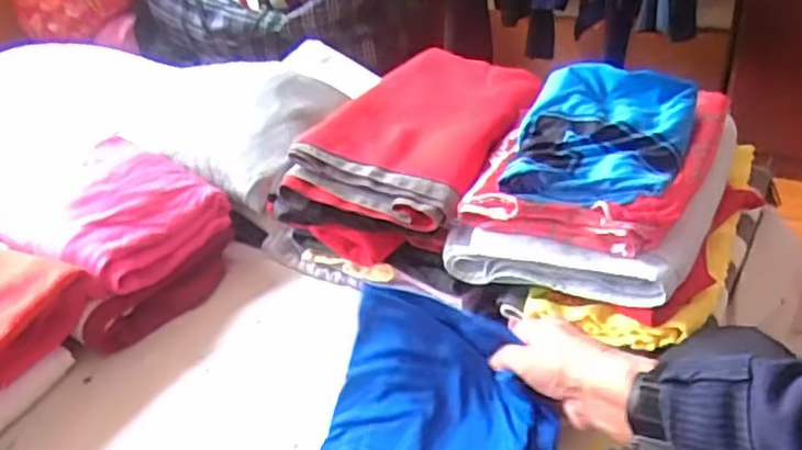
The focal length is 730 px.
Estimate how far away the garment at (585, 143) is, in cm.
70.4
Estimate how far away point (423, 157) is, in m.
0.787
